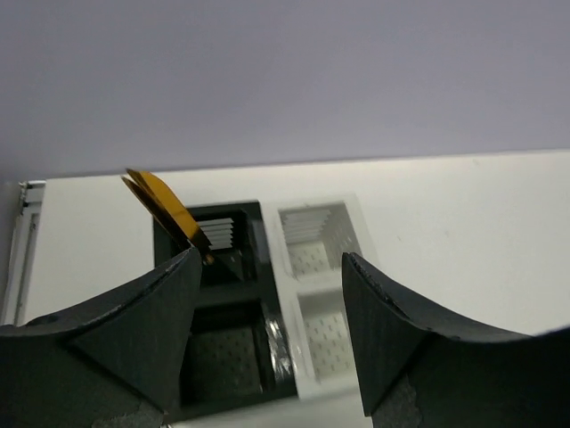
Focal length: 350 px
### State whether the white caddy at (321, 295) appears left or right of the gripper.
Right

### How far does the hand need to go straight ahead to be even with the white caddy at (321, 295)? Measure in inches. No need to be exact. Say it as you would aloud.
Three inches

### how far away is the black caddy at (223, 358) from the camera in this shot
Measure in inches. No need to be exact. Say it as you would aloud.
Fifteen inches

